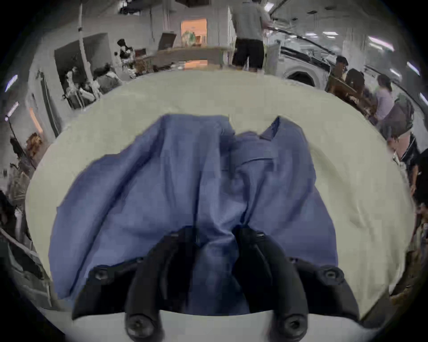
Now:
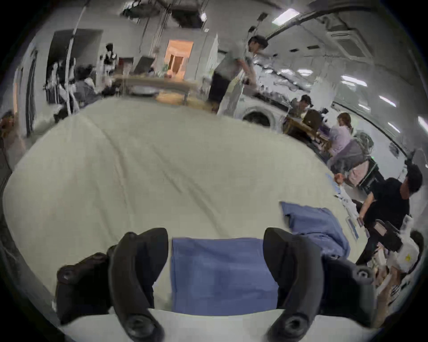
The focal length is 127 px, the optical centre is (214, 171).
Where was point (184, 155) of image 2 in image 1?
[256, 94]
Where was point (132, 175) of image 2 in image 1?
[198, 110]
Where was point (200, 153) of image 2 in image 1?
[273, 94]
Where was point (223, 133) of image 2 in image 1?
[281, 83]
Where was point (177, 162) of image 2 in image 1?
[253, 99]
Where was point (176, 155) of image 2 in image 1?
[248, 94]
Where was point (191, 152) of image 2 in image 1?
[263, 92]
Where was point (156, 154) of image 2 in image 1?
[221, 92]
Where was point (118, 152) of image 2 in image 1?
[166, 96]
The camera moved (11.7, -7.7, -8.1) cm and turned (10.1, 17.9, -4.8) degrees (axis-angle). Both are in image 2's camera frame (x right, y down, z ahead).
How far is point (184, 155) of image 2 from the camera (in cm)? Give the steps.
Match in image 1: (256, 94)
Lens distortion: too large to triangulate
Depth ≈ 37.9 cm
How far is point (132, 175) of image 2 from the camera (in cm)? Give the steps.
Match in image 1: (198, 110)
Lens distortion: too large to triangulate
Depth ≈ 26.3 cm
